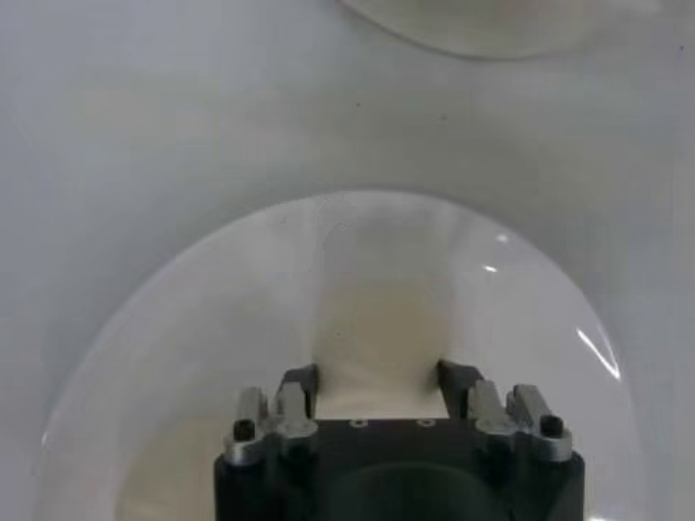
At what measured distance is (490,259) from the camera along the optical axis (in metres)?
0.249

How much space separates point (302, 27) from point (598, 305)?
0.795 ft

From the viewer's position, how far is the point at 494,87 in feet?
0.917

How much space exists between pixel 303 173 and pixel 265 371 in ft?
0.350

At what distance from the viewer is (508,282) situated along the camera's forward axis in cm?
25.3

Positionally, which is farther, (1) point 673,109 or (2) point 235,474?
(1) point 673,109

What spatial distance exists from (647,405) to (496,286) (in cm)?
14.6

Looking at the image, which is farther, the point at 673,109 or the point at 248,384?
the point at 673,109

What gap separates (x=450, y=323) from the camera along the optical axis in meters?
0.257

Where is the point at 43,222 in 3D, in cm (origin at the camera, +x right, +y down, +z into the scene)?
(-14.6, -1.8, 22.7)

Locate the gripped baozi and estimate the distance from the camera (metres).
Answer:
(380, 333), 0.257 metres

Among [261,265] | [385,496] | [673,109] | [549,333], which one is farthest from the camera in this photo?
[673,109]

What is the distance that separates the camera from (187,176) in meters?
0.241

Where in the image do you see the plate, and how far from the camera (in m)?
(159, 326), 0.215 m

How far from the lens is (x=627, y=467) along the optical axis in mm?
266

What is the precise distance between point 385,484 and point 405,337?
0.130 meters

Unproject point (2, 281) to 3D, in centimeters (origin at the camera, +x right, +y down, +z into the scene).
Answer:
(-16.3, 1.0, 22.2)

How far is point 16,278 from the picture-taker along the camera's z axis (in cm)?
22.3

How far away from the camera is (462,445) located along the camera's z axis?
0.504ft
